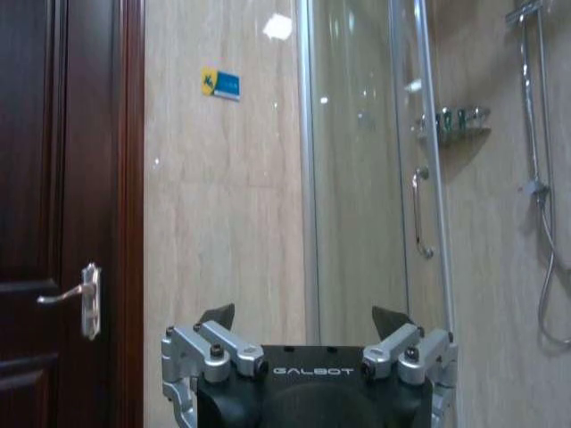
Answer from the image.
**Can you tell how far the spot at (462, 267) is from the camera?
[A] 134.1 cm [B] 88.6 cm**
[A] 134.1 cm

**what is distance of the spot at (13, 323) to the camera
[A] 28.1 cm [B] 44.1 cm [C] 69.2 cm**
[C] 69.2 cm

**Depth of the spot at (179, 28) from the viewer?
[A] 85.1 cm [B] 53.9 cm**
[A] 85.1 cm

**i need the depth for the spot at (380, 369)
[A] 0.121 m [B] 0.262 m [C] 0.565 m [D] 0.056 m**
[A] 0.121 m

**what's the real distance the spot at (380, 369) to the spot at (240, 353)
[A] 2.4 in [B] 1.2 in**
[A] 2.4 in

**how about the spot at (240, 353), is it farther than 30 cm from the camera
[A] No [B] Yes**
[A] No

